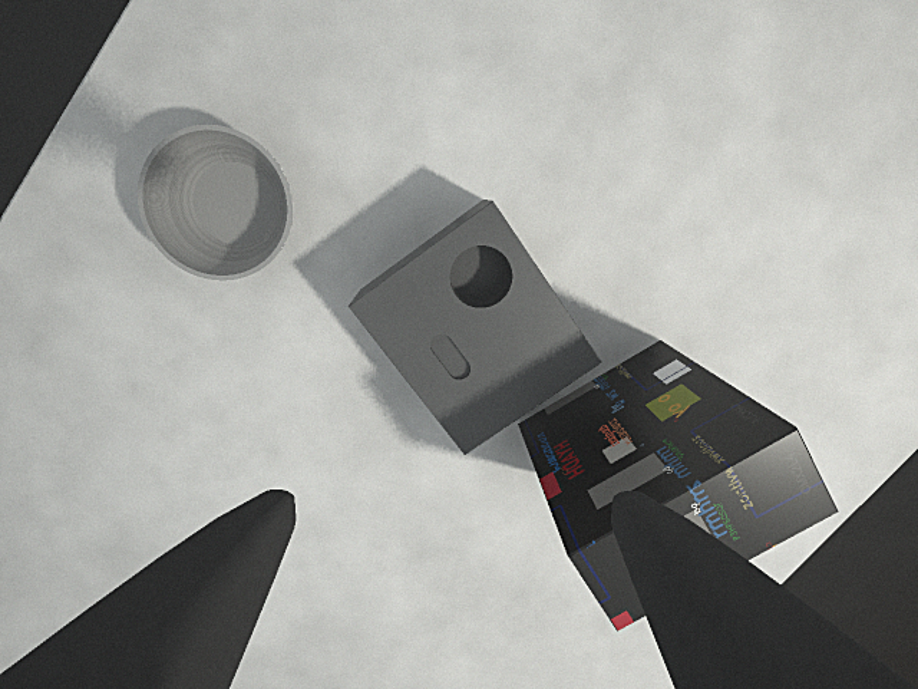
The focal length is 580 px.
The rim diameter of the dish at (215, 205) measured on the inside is 8cm.
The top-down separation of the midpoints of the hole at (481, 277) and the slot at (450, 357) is 5cm.
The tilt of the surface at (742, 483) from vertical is 90 degrees.
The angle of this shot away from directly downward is 15 degrees.
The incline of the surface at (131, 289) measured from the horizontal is 0 degrees.
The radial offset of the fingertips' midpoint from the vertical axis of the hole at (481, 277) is 3cm.
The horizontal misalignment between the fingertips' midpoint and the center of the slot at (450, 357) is 2cm.
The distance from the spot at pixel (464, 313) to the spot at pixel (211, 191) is 17cm.
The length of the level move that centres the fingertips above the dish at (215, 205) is 13cm.
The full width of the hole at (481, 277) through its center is 3cm.
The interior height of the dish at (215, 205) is 3cm.
